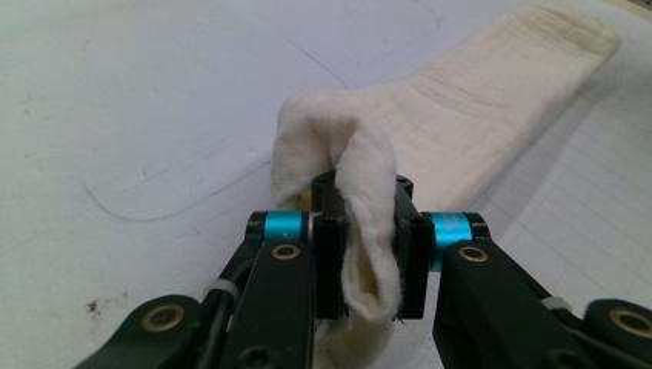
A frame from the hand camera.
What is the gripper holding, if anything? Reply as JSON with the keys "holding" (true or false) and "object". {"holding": true, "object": "cream-coloured cloth"}
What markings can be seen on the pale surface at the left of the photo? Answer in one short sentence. It has thin curved lines and a few small brownish specks.
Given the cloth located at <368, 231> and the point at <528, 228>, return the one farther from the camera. the point at <528, 228>
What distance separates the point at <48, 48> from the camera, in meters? approx. 0.190 metres
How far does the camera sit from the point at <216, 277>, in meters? approx. 0.126 metres
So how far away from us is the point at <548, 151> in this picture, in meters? approx. 0.192 metres
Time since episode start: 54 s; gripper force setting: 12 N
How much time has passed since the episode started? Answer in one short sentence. 54 seconds have passed since the episode started.
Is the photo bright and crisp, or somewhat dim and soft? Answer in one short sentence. The photo is somewhat dim and soft.
